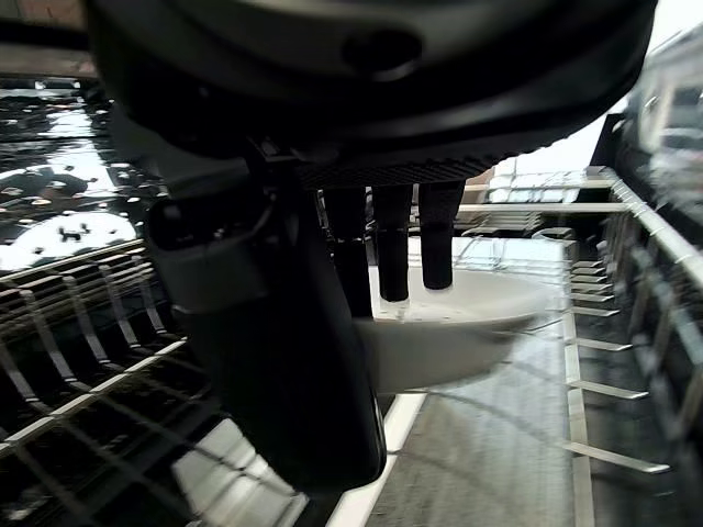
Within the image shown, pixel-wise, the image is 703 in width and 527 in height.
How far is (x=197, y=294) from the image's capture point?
55 millimetres

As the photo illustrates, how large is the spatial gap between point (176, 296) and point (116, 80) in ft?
0.105

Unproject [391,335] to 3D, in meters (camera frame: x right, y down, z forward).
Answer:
(0.012, 0.017, 0.093)

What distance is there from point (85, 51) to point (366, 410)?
217 millimetres

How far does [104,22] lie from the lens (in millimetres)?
39

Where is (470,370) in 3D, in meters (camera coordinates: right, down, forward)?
(0.042, 0.033, 0.114)

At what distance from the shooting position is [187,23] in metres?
0.039

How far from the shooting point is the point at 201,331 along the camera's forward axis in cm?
5.7

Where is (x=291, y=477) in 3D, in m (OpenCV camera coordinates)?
(-0.012, 0.042, 0.069)

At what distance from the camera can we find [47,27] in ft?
0.489

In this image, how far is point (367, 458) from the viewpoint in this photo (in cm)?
7.4

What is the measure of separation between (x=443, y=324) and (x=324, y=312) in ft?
0.180

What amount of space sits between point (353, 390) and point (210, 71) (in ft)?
0.191

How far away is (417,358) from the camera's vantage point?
0.331 feet

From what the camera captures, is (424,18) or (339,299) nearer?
(424,18)

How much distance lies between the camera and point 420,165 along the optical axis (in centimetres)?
6.8

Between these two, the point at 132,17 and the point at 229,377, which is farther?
the point at 229,377

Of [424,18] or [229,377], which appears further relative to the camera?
[229,377]

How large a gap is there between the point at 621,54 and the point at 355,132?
3.5 centimetres

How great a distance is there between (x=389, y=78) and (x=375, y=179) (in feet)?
0.097

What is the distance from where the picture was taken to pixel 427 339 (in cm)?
9.9
